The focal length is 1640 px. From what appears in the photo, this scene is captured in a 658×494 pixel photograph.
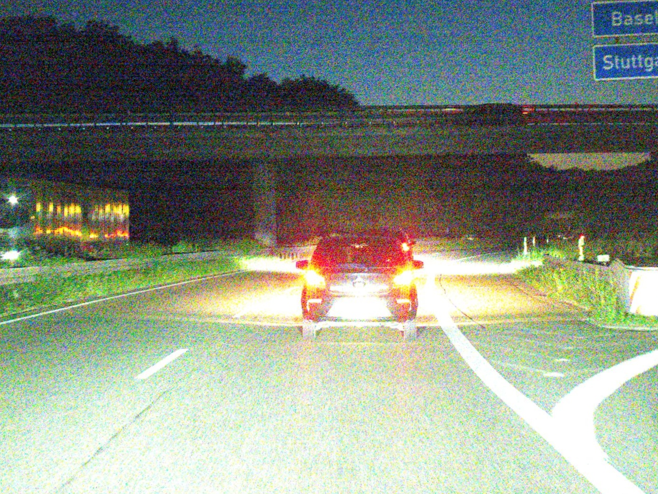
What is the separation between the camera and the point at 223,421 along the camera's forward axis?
12.9 m

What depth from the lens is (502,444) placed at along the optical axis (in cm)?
1173

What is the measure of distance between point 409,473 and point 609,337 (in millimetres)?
13775

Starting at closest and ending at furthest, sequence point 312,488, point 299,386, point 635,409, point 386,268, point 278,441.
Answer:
point 312,488, point 278,441, point 635,409, point 299,386, point 386,268

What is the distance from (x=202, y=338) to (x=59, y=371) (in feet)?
17.9

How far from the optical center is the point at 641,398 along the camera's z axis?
15.2 metres

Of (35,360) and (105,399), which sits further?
(35,360)

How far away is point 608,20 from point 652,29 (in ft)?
2.95

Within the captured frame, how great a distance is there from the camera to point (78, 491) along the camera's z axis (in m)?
9.35

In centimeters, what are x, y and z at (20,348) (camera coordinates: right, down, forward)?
(-383, 125, 2031)

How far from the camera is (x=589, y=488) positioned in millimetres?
9709

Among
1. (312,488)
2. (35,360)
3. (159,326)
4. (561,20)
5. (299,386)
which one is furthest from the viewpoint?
(561,20)

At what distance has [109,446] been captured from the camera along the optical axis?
447 inches

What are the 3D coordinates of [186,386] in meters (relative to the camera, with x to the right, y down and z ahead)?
(-1.37, 1.33, 15.71)

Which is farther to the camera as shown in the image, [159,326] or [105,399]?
[159,326]

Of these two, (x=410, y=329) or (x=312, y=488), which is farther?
(x=410, y=329)

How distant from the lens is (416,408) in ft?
46.1

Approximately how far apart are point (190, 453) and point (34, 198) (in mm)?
54332

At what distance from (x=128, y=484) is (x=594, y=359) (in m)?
11.1

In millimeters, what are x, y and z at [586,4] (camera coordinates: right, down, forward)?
(5265, -4937, 33601)

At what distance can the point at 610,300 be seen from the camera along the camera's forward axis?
3155cm

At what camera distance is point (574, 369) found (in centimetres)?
1823

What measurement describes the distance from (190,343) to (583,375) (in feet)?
20.1
